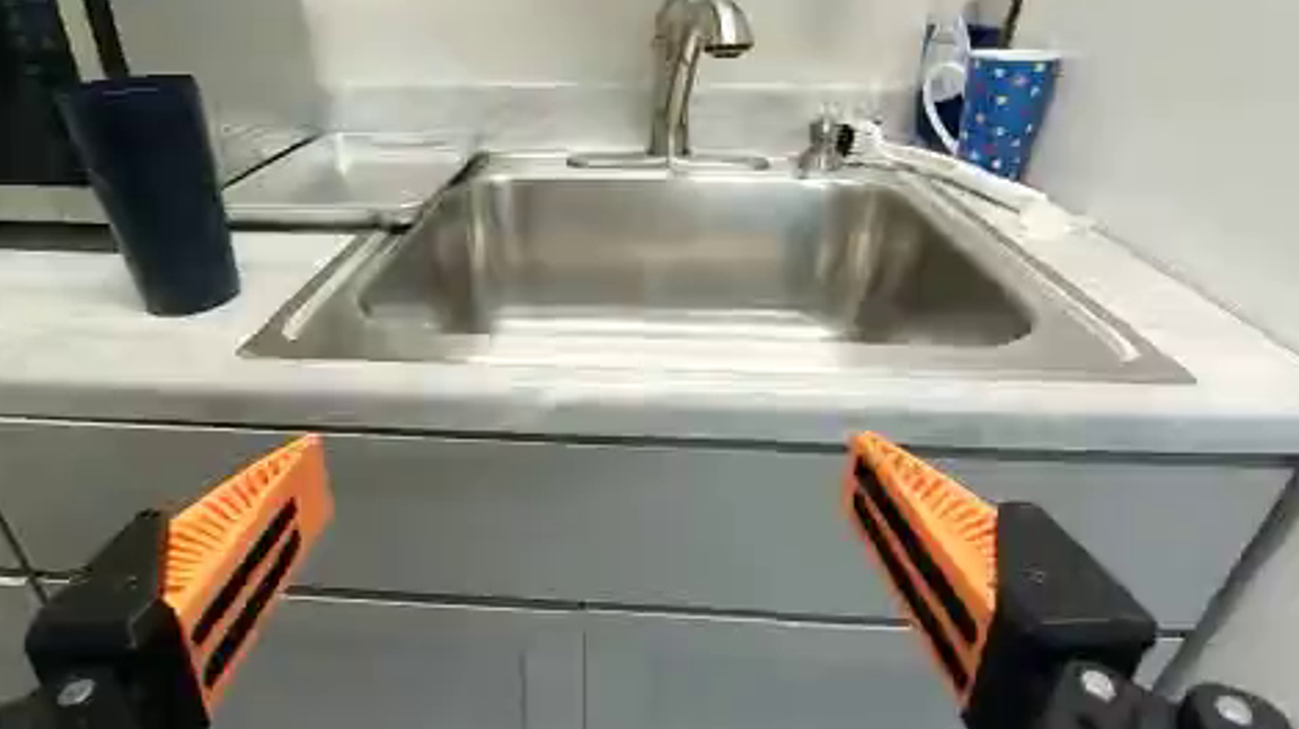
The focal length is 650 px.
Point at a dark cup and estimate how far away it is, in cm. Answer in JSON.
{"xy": [142, 136], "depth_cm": 41.3}
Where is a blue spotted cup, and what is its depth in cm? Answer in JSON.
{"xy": [1012, 84], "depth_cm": 66.5}
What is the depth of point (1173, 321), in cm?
44.4
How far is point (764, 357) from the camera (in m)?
0.42
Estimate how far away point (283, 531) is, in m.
0.16
